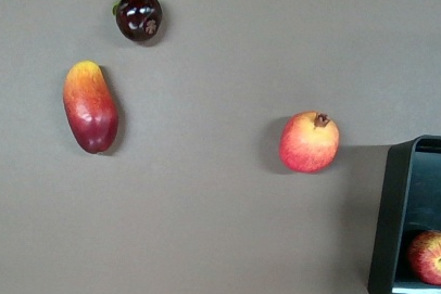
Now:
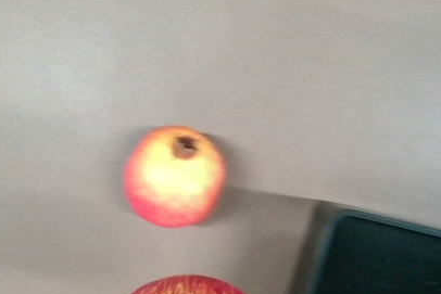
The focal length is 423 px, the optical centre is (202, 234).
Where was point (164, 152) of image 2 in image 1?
[310, 124]
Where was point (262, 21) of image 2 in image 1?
[341, 44]
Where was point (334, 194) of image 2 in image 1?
[398, 139]
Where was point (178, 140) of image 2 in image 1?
[316, 117]
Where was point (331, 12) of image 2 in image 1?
[381, 33]
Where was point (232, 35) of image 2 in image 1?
[324, 55]
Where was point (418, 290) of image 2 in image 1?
out of view
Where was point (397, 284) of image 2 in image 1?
out of view
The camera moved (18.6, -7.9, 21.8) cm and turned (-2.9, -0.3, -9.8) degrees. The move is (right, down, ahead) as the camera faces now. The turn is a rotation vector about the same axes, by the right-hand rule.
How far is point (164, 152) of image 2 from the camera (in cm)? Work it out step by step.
Same point in image 1: (310, 124)
Lens distortion: small
Without the rotation = (310, 124) rotated by (2.9, 0.3, 9.8) degrees = (333, 121)
Disparity in x = 333 - 164 = 169 px
Pixels from centre = 333 - 202 = 131 px
Depth = (focal length · move right - pixels from centre · move ahead) / disparity = (423 · 18.6 - 131 · 21.8) / 169 = (7867.8 - 2855.8) / 169 = 5012 / 169 = 29.7 cm
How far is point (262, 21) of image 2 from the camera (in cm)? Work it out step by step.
Same point in image 1: (341, 44)
Lens distortion: small
Without the rotation = (341, 44) rotated by (2.9, 0.3, 9.8) degrees = (380, 45)
Disparity in x = 380 - 262 = 118 px
Pixels from centre = 380 - 202 = 178 px
Depth = (focal length · move right - pixels from centre · move ahead) / disparity = (423 · 18.6 - 178 · 21.8) / 118 = (7867.8 - 3880.4) / 118 = 3987.4 / 118 = 33.8 cm
